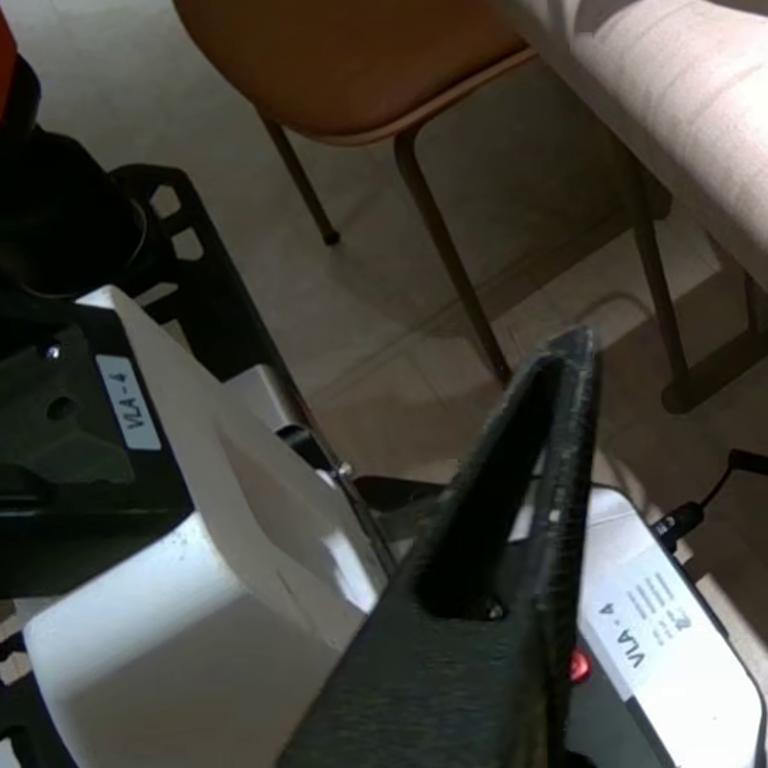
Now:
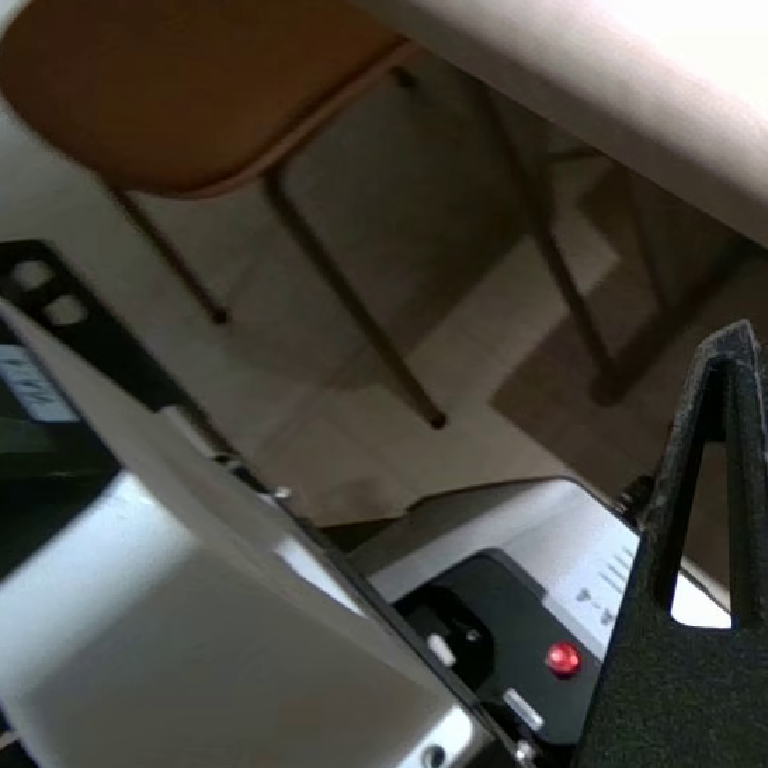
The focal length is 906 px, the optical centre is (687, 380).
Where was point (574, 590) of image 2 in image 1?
[600, 602]
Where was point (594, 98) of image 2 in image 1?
[715, 193]
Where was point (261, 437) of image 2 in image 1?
[342, 365]
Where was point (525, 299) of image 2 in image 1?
[620, 287]
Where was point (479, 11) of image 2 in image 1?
[624, 77]
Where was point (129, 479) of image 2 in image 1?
[194, 519]
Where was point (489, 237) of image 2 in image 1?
[599, 220]
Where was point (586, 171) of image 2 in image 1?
hidden
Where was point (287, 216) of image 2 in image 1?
[410, 176]
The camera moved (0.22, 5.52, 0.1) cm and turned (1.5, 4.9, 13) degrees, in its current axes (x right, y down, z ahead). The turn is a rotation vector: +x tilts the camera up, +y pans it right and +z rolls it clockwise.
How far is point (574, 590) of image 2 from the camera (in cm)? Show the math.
Match in image 1: (600, 602)
Lens distortion: small
Corrected for the turn = (600, 602) rotated by (-1.5, -4.9, -13) degrees = (577, 652)
Shift in y = 652 - 590 = 62 px
Pixels from centre = 652 - 380 = 272 px
Depth = (focal length × move down - pixels from centre × move ahead) / shift = (906 × 5.52 - 272 × 0.1) / 62 = (5001.12 - 27.2) / 62 = 4973.92 / 62 = 80.2 cm
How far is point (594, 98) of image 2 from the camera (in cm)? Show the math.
Match in image 1: (715, 193)
Lens distortion: small
Corrected for the turn = (715, 193) rotated by (-1.5, -4.9, -13) degrees = (598, 224)
Shift in y = 224 - 98 = 126 px
Pixels from centre = 224 - 380 = -156 px
Depth = (focal length × move down - pixels from centre × move ahead) / shift = (906 × 5.52 - (-156) × 0.1) / 126 = (5001.12 - (-15.6)) / 126 = 5016.72 / 126 = 39.8 cm
